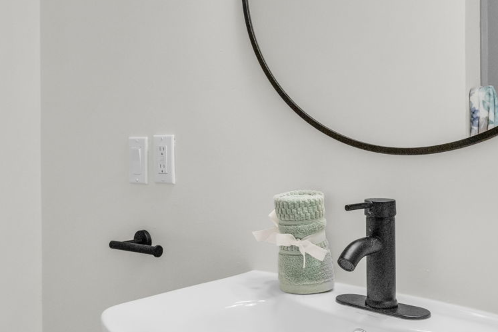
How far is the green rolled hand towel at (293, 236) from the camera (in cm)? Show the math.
Endpoints: (293, 190), (293, 293)
Actual size ≈ 18.4 cm
Apparent size = 293 - 190 = 103 px
Focal length ≈ 650 px
Distance from the camera = focal length × actual size / apparent size = 650 × 18.4 / 103 = 116.1 cm
